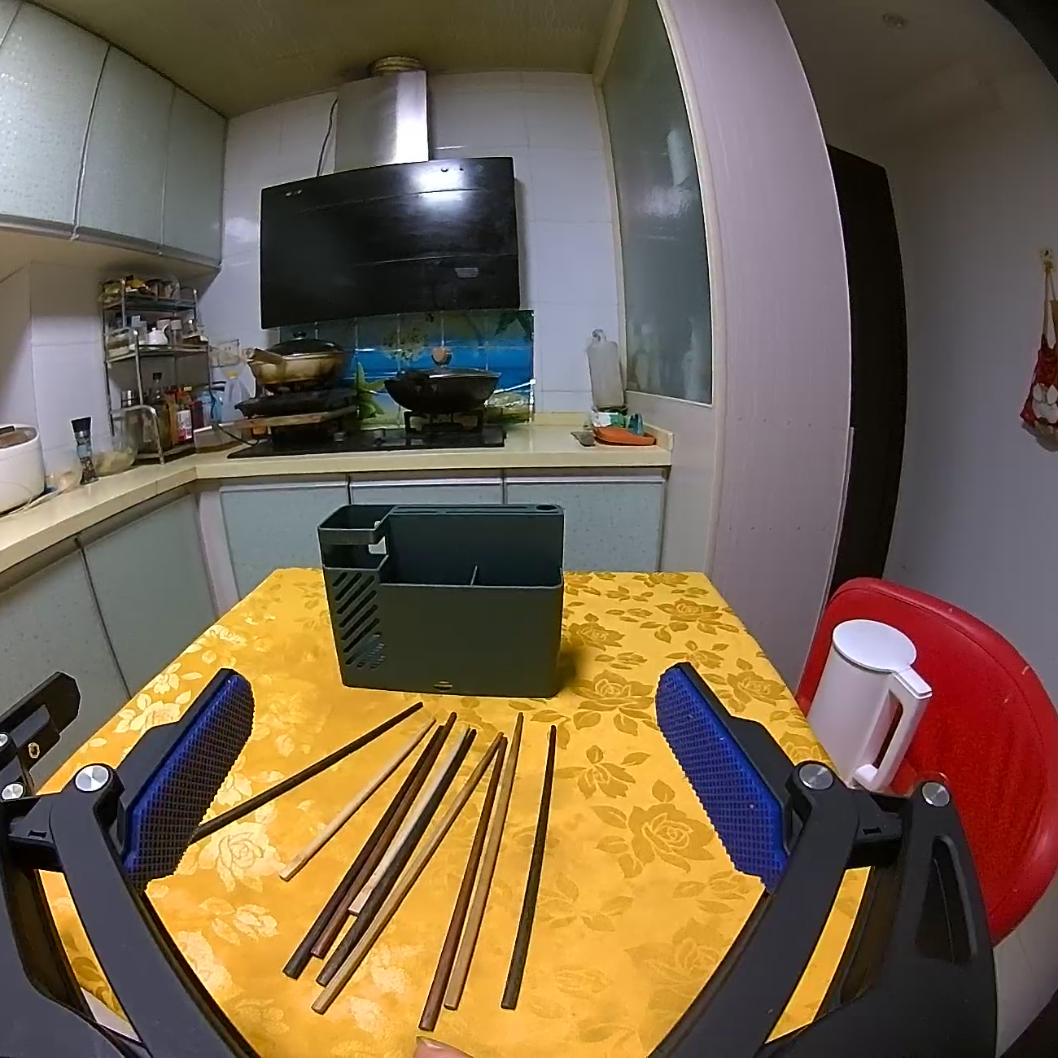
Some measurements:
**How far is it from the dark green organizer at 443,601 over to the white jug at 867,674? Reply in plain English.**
In the real scene, the dark green organizer at 443,601 and the white jug at 867,674 are separated by 52.6 centimeters, point to point.

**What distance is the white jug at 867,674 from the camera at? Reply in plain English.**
The range from the camera to the white jug at 867,674 is 43.7 centimeters.

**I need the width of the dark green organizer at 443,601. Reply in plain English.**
The dark green organizer at 443,601 is approximately 20.5 centimeters in width.

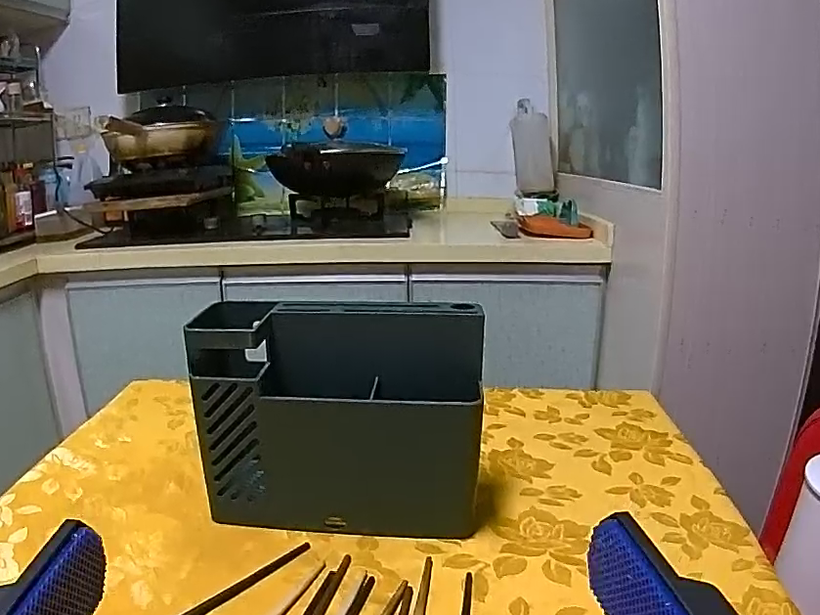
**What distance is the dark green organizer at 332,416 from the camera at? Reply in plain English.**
The range from the camera to the dark green organizer at 332,416 is 41.5 centimeters.

